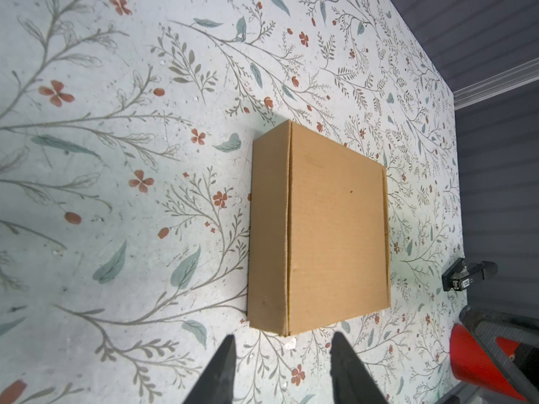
Q: From the camera, how far is the box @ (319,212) (inches)? A rough figure will do.
A: 8
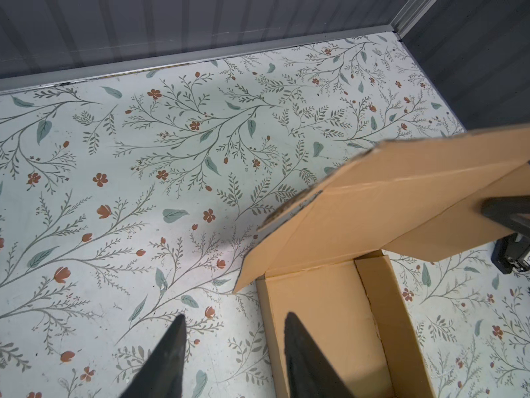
Q: From the camera, how far is the box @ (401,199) (inches)? A rough figure will do.
A: 7
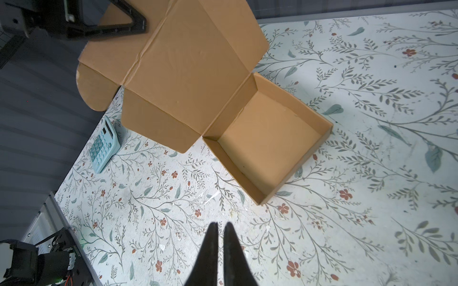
Q: From the camera, how far is the brown corrugated cardboard box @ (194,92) (inches)? A rough figure will do.
A: 10
